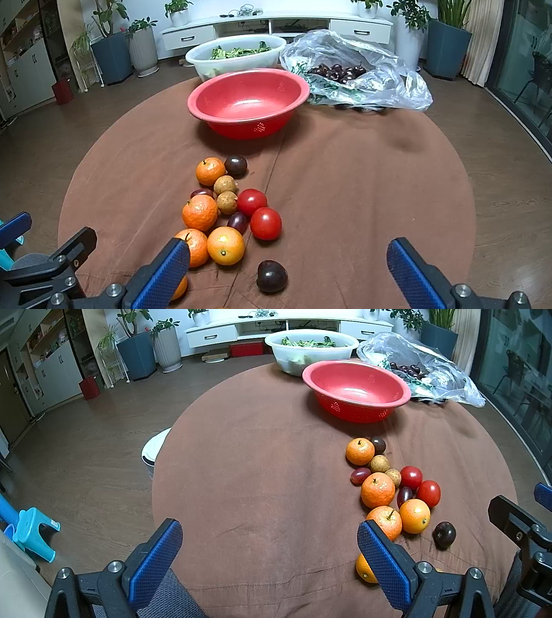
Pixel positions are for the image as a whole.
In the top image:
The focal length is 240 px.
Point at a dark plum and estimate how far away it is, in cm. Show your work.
Position in the image: (271, 275)
Edge pixels: (256, 275), (288, 279)
Size in pixels = sqrt((288 - 256)^2 + (279 - 275)^2) = 32 px
Real size ≈ 2.7 cm
Distance = focal length * real size / size in pixels = 240 * 2.7 / 32 = 20.2 cm
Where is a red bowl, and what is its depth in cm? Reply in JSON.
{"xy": [247, 104], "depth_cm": 43.1}
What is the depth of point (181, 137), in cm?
37.1
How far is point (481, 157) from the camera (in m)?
1.002
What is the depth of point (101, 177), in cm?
30.6
